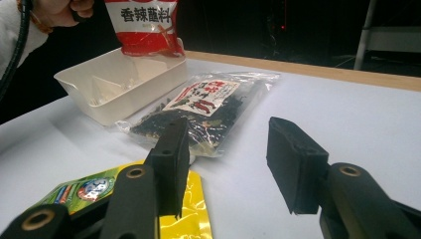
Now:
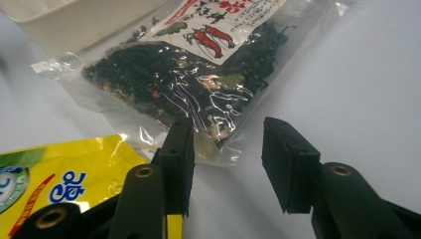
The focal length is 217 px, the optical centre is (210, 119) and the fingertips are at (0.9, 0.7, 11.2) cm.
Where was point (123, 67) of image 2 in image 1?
[158, 122]
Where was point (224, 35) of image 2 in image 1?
[209, 103]
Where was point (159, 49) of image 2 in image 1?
[176, 112]
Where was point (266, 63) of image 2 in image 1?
[232, 114]
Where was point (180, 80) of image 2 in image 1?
[190, 125]
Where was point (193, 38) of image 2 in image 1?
[194, 106]
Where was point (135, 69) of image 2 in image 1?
[165, 123]
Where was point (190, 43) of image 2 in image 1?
[192, 108]
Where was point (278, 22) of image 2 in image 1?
[237, 95]
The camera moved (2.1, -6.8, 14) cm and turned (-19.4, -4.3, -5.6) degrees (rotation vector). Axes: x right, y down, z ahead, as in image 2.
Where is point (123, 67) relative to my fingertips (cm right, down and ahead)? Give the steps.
Match in image 1: (158, 122)
Lens distortion: small
Corrected for the turn = (158, 122) rotated by (19.4, 4.3, 5.6) degrees = (176, 42)
Shift in x = 176 - 123 = 53 px
Pixels from centre = 176 - 210 = -34 px
Depth = (focal length × move right - pixels from centre × move ahead) / shift = (217 × 2.1 - (-34) × 14) / 53 = (455.7 - (-476)) / 53 = 931.7 / 53 = 17.6 cm
Right of the camera = (x - centre x) × depth / focal length = (123 - 210) × 17.6 / 217 = -7.1 cm
Down from the camera = (y - centre y) × depth / focal length = (67 - 119) × 17.6 / 217 = -4.2 cm
Offset = (right, down, depth) - fingertips = (-7.1, -4.2, 17.6) - (0.9, 0.7, 11.2) = (-8.0, -4.9, 6.4) cm
Between the fingers? no
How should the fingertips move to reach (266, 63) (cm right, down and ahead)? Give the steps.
Match in image 1: (232, 114)
Lens distortion: small
Corrected for the turn = (232, 114) rotated by (19.4, 4.3, 5.6) degrees = (255, 40)
Shift in y = 40 - 63 = -23 px
Pixels from centre = 40 - 119 = -79 px
Depth = (focal length × move down - pixels from centre × move ahead) / shift = (217 × (-6.8) - (-79) × 14) / (-23) = (-1475.6 - (-1106)) / (-23) = -369.6 / (-23) = 16.1 cm
Right of the camera = (x - centre x) × depth / focal length = (266 - 210) × 16.1 / 217 = 4.2 cm
Down from the camera = (y - centre y) × depth / focal length = (63 - 119) × 16.1 / 217 = -4.2 cm
Offset = (right, down, depth) - fingertips = (4.2, -4.2, 16.1) - (0.9, 0.7, 11.2) = (3.3, -4.9, 4.9) cm
Between the fingers? no
